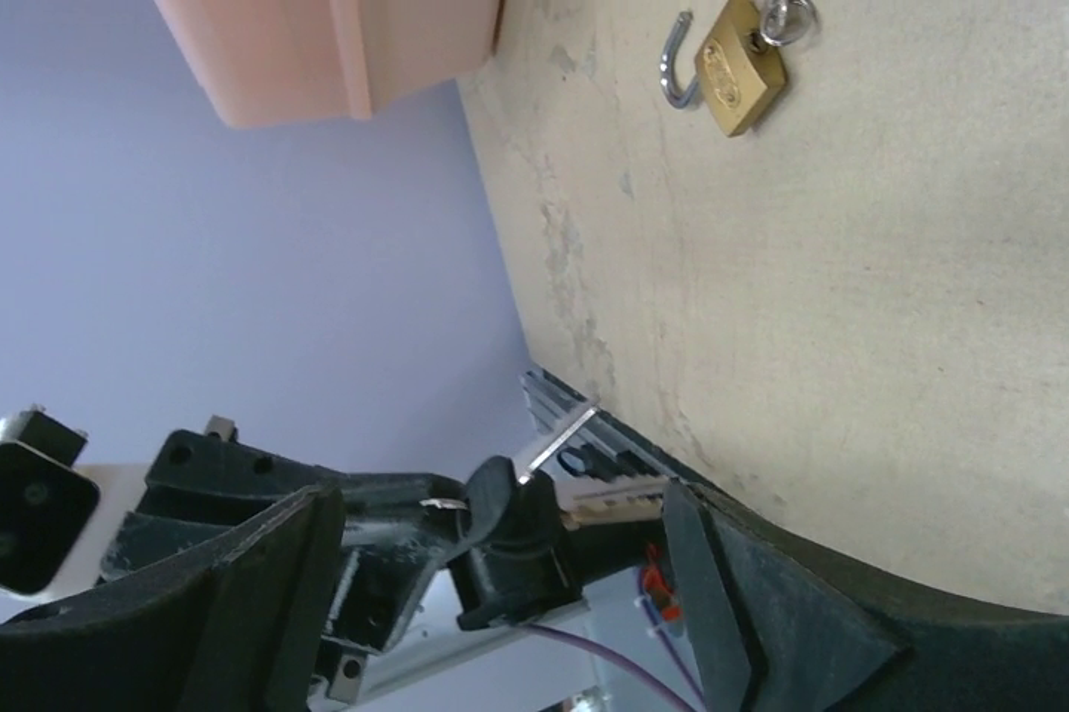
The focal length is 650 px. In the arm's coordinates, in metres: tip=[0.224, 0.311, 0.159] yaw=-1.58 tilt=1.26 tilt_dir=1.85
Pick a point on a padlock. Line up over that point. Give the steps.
Padlock: pixel (740, 67)
Where the gripper would land: (1017, 311)
Offset right in the picture ≈ -0.116 m
Offset up in the picture ≈ -0.006 m (measured in the arm's xy plane; from this camera angle, the point appears above the landing spot)
Picture right, in the arm's axes = (cos(yaw), sin(yaw)) = (cos(-1.58), sin(-1.58)) = (-0.009, -1.000)
Picture up, in the arm's axes = (-sin(yaw), cos(yaw)) = (1.000, -0.009)
Move = offset right × picture right + offset up × picture up = -0.116 × (-0.009, -1.000) + (-0.006) × (1.000, -0.009) = (-0.005, 0.116) m
New position = tip + move = (0.224, 0.311) + (-0.005, 0.116) = (0.219, 0.427) m
Distance to move = √((-0.005)² + 0.116²) = 0.116 m
Lined up to begin with (within 0.02 m)? 0.116 ≥ 0.02, so no
